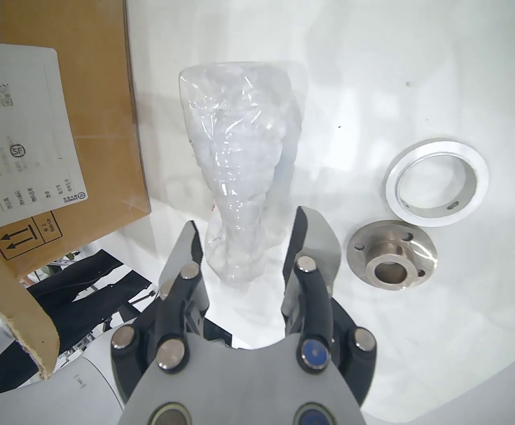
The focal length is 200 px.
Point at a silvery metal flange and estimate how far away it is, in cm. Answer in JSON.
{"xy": [390, 254], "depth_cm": 12.5}
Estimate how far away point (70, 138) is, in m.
0.17
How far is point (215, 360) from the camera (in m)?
0.06
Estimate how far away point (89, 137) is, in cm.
18.3
